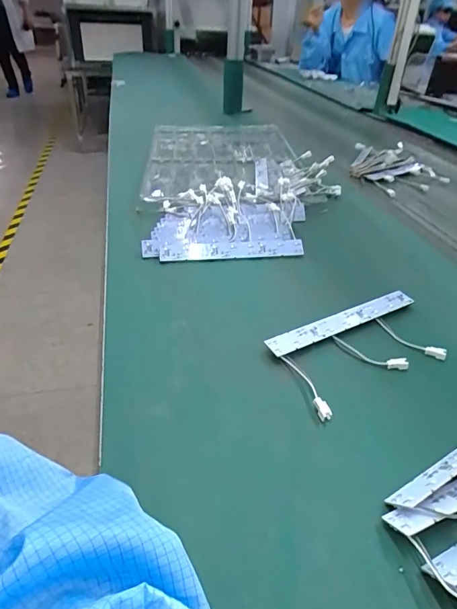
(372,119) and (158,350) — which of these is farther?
(372,119)

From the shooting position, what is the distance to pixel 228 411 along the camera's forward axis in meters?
0.368

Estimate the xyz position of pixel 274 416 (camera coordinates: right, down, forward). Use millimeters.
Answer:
(39, 94, 367)

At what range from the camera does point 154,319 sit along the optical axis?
491 millimetres

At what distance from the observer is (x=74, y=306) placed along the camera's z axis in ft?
5.486

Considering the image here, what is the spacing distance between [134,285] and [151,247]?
0.073 m

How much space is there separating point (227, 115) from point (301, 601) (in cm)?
130.2

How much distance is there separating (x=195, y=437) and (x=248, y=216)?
1.297ft

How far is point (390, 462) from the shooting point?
336 millimetres

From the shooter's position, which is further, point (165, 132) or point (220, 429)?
point (165, 132)

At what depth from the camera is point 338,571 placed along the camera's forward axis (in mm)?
274

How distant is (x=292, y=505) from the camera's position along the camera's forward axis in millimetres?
307

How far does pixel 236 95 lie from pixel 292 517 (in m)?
1.270

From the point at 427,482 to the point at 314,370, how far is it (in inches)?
5.36

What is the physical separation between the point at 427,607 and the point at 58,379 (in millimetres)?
1311

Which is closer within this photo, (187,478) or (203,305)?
(187,478)

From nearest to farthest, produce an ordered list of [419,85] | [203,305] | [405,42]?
[203,305], [405,42], [419,85]

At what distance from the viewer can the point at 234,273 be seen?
0.569 meters

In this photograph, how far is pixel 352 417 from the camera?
373 millimetres

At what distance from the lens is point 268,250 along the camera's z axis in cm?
59.7

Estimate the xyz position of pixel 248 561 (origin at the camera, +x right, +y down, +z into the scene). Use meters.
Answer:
(0.013, 0.163, 0.277)

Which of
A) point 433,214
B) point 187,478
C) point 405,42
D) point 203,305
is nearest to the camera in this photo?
point 187,478

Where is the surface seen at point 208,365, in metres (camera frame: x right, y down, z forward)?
(-0.020, 0.059, 0.424)
